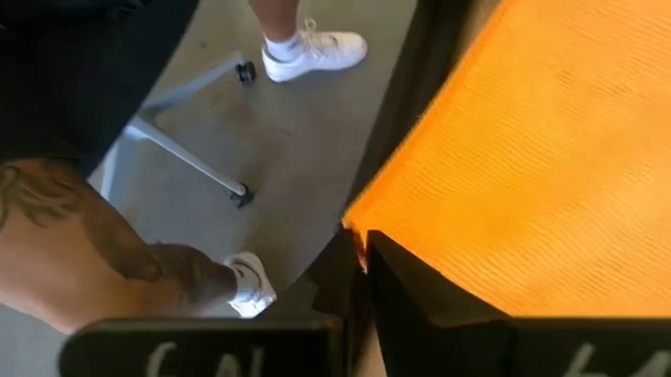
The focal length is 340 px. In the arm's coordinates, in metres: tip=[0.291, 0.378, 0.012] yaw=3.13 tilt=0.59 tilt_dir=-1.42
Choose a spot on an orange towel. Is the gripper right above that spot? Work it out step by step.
Orange towel: pixel (518, 193)
Where the gripper would land: (369, 248)
Gap right in the picture ≈ 0.053 m
Gap up in the picture ≈ 0.019 m
Picture right, in the arm's axes = (cos(yaw), sin(yaw)) = (cos(3.13), sin(3.13)) = (-1.000, 0.012)
Picture up, in the arm's axes = (-sin(yaw), cos(yaw)) = (-0.012, -1.000)
Move = gap right × picture right + gap up × picture up = 0.053 × (-1.000, 0.012) + 0.019 × (-0.012, -1.000) = (-0.053, -0.018) m
Goal = tip + move = (0.291, 0.378) + (-0.053, -0.018) = (0.238, 0.360) m
Length of the move = √((-0.053)² + (-0.018)²) = 0.056 m
Lined up (within 0.02 m)? 0.056 ≥ 0.02, so no
